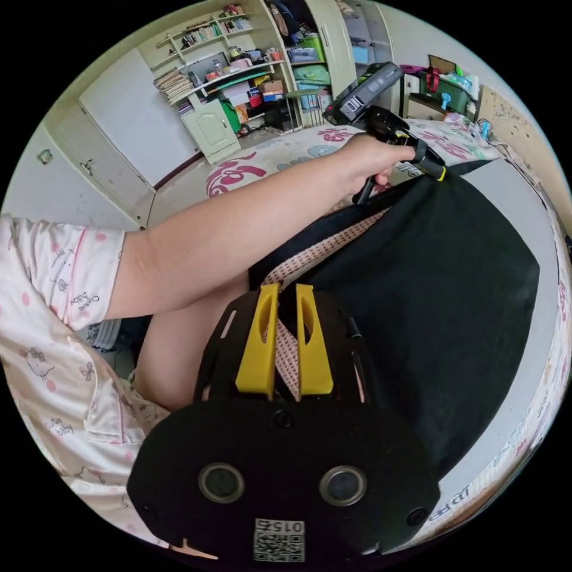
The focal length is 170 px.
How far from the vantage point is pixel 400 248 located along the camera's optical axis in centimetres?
16.4

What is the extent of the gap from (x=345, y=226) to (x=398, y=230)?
0.067 m

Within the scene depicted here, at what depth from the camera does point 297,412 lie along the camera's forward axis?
0.049 metres

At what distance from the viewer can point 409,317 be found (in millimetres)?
139

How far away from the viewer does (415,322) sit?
135 millimetres

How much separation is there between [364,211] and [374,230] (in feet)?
0.135

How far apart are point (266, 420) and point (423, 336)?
6.34 inches

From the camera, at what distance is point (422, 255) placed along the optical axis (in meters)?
0.153

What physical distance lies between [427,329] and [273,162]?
430mm

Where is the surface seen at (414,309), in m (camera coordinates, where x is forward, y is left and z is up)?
(0.139, -0.127, -0.018)

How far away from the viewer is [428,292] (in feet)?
0.458

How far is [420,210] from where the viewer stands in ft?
0.560

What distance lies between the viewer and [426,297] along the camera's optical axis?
13.9 centimetres

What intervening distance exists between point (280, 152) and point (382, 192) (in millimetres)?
302

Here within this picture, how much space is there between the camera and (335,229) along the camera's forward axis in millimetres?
199

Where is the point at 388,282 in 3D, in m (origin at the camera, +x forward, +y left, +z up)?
(0.156, -0.104, 0.010)

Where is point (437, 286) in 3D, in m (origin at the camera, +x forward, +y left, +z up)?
(0.138, -0.160, 0.006)
